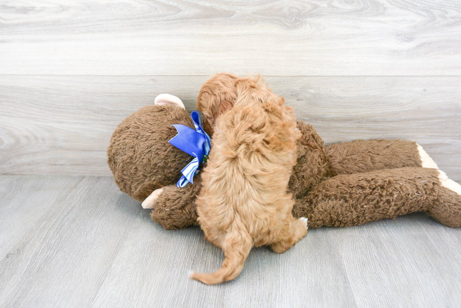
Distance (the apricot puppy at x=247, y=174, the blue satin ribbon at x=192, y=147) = 11.8 centimetres
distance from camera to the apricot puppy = 52.5 centimetres
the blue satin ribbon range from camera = 60.2 centimetres
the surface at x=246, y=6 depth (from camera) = 65.6 centimetres
